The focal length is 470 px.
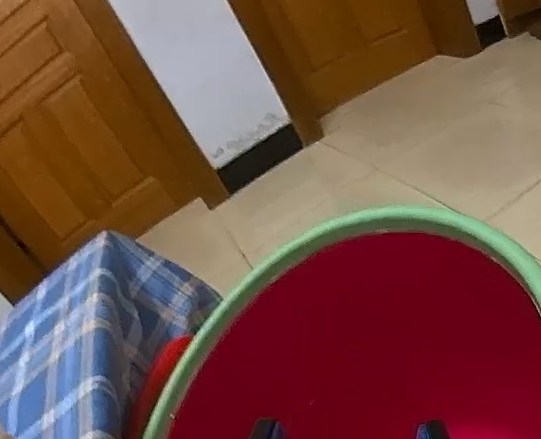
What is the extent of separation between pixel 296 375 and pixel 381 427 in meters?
0.091

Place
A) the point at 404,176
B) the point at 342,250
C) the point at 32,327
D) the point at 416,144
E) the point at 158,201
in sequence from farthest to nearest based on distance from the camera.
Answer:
the point at 158,201
the point at 416,144
the point at 404,176
the point at 32,327
the point at 342,250

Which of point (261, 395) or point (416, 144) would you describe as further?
point (416, 144)

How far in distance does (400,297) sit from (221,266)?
48.20 inches

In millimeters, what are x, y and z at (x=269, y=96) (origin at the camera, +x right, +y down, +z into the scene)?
(-16, -478, 1791)

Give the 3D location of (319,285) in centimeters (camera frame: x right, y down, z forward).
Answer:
(3.1, 4.3, 29.9)

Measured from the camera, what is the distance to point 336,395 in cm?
32.8

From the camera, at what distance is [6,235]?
184.2 cm

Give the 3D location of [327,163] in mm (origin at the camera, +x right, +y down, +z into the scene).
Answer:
(201, -203, 1684)

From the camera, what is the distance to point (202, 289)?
525 mm

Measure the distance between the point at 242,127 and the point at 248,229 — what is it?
1.487 feet

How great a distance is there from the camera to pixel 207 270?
150.0cm

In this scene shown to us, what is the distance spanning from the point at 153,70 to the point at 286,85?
0.513 meters

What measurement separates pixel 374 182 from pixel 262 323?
117.3cm

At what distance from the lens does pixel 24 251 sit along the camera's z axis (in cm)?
193.4

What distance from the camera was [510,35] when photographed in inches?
78.12

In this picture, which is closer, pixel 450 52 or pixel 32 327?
pixel 32 327

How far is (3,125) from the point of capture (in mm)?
1726

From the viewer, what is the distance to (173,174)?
1.981 metres

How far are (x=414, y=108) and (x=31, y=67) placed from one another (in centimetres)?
152.9

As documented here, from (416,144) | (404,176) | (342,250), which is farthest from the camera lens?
(416,144)

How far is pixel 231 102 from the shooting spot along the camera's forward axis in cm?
174.8

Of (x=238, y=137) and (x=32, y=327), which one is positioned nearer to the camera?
(x=32, y=327)
